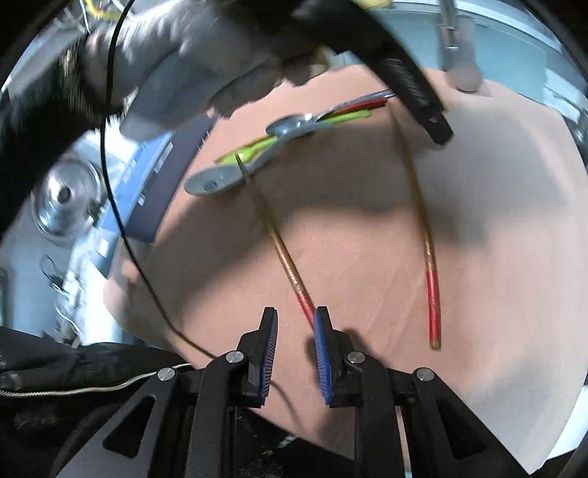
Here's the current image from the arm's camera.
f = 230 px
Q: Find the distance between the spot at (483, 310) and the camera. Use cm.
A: 11.1 cm
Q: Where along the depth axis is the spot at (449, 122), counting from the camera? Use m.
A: 0.157 m
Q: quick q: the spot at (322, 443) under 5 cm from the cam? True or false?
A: False
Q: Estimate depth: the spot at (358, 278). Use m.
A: 0.157 m
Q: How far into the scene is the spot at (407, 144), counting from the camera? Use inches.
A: 6.7 in
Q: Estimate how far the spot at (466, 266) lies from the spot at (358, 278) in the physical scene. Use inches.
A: 3.2 in
